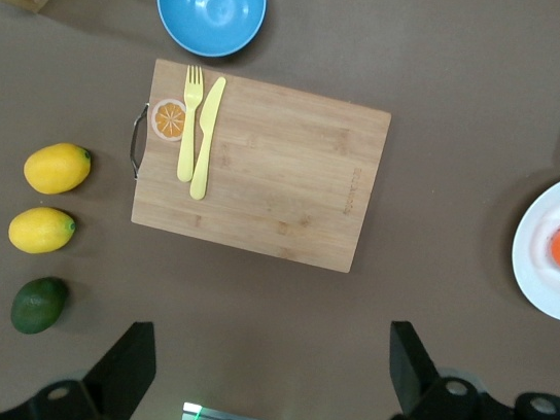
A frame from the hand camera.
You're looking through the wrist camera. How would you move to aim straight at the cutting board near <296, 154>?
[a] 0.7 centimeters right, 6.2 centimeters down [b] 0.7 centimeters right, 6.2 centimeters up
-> [b]
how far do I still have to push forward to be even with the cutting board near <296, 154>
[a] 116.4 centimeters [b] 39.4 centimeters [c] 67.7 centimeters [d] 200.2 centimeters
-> [b]
